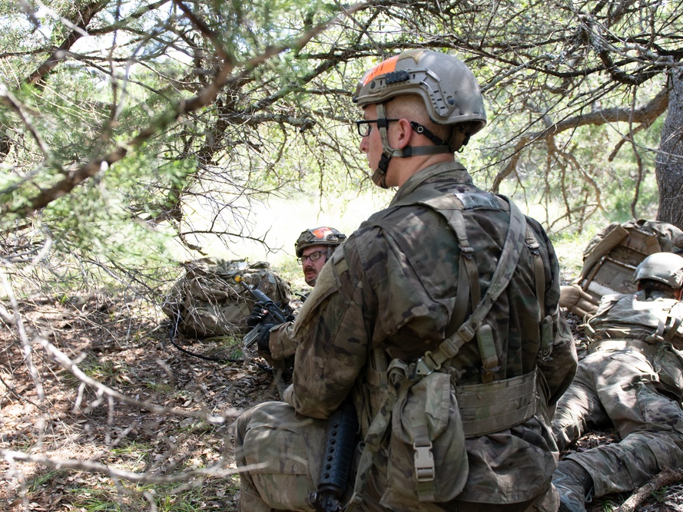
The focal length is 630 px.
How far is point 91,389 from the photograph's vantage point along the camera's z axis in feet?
15.2

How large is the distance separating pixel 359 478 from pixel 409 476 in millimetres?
267

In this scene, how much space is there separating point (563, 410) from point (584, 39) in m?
2.72

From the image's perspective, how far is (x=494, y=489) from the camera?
2.33 metres

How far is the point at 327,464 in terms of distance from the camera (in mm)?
2592

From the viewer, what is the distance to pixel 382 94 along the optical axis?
2587 mm

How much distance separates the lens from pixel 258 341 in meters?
4.62

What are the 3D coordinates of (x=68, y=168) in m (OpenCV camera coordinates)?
(-1.38, -0.44, 3.21)

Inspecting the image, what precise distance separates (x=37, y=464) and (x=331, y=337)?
2.50m

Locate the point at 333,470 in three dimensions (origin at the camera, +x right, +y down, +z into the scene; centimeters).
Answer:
(-3, 87, 256)

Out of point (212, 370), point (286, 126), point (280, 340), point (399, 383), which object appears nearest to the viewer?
point (399, 383)

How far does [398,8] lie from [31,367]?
4.05m

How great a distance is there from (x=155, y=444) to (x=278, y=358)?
39.9 inches

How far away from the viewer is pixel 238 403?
5.11m

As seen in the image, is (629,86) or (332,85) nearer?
(629,86)

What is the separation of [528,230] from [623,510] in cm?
197

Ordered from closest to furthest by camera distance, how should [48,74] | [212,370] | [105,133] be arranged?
[105,133] → [48,74] → [212,370]

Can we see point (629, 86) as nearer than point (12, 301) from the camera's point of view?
No

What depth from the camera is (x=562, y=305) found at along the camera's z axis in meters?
6.81

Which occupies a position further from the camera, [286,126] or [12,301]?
[286,126]

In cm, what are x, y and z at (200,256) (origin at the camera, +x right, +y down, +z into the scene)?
(-125, 0, 563)

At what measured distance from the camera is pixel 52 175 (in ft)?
7.08

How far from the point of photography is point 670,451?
394 cm
